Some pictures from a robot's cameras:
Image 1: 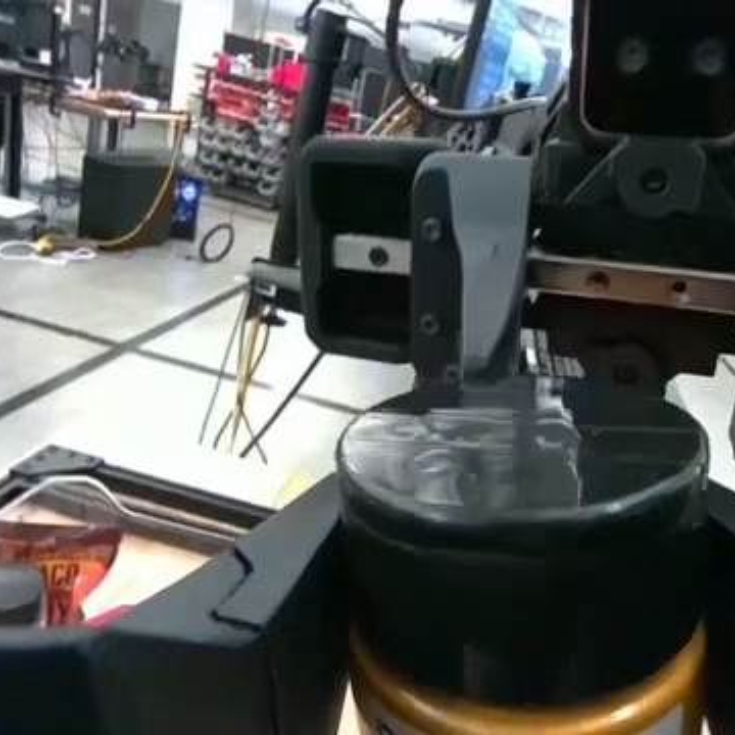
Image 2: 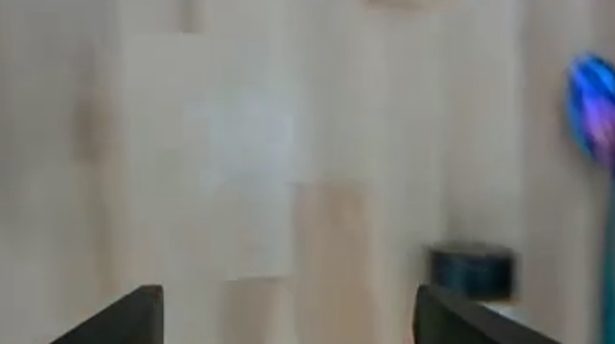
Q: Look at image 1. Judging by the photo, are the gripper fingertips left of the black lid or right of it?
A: right
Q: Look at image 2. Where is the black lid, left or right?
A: right
